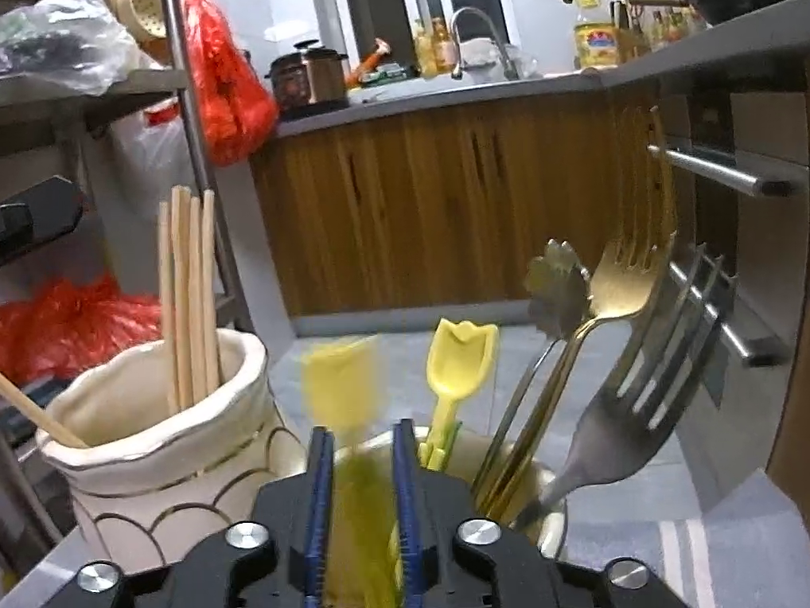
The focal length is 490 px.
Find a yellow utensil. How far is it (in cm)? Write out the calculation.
Position in the image: (464, 349)
Endpoints: (447, 449), (467, 321)
Size in the image = √((467 − 447)² + (449 − 321)²) = 130 px
True size ≈ 4.0 cm
Distance = focal length × true size / size in the image = 490 × 4.0 / 130 = 15.1 cm
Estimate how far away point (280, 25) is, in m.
1.756
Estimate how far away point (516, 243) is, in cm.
147.2
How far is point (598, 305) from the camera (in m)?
0.122
